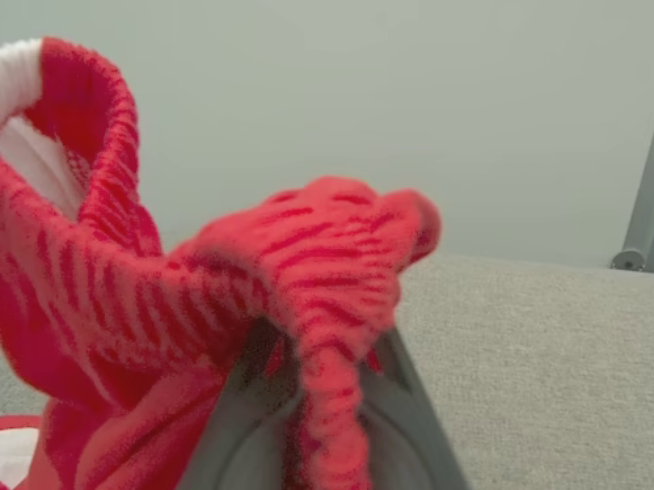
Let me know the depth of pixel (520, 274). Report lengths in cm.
about 45.5 centimeters
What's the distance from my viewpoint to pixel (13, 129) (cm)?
about 12.8 centimeters
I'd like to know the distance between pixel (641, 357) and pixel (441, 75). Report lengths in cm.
about 42.0 centimeters
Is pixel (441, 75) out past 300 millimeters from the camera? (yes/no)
yes
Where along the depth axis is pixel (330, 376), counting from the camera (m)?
about 0.076 meters
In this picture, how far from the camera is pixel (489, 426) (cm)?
about 30.7 centimeters
